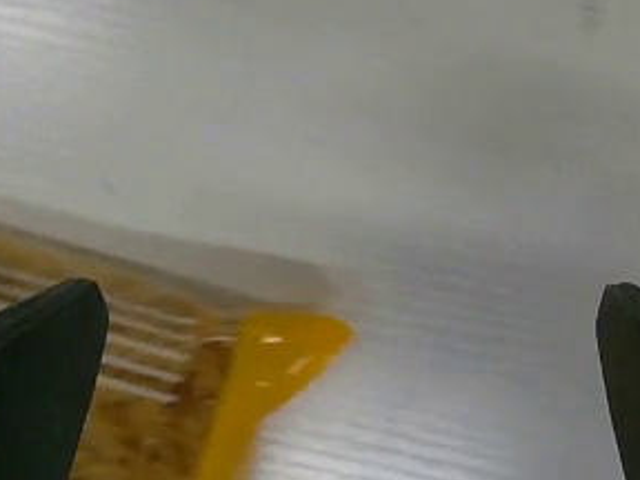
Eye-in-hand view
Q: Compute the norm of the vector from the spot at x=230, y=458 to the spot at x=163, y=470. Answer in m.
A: 0.020 meters.
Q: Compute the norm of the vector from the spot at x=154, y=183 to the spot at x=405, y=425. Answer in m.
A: 0.113 meters.
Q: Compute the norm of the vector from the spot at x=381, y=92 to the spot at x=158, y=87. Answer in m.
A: 0.067 meters.
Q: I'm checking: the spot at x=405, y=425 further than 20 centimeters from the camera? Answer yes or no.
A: Yes.
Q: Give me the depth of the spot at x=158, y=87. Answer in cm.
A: 26.1 centimeters.
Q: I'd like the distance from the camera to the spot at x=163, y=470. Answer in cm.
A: 25.2 centimeters.
